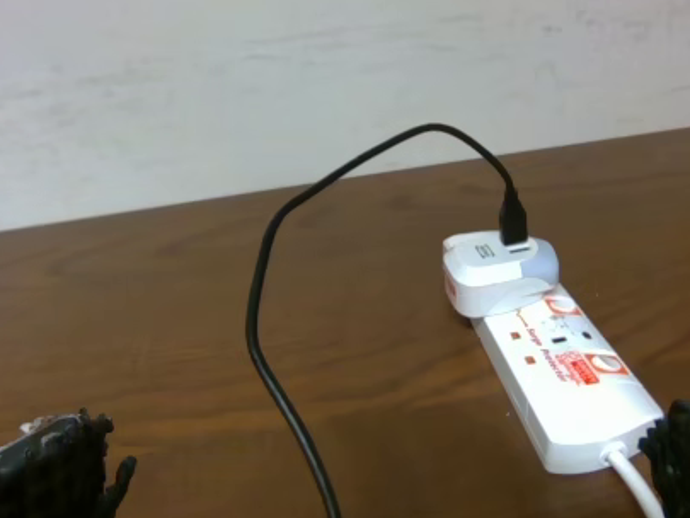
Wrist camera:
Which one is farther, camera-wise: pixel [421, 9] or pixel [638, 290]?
Pixel [421, 9] is more distant.

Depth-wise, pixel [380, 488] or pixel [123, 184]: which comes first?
Pixel [380, 488] is closer.

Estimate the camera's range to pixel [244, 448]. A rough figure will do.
It's 32 centimeters away.

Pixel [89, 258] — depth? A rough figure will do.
About 55 centimeters.

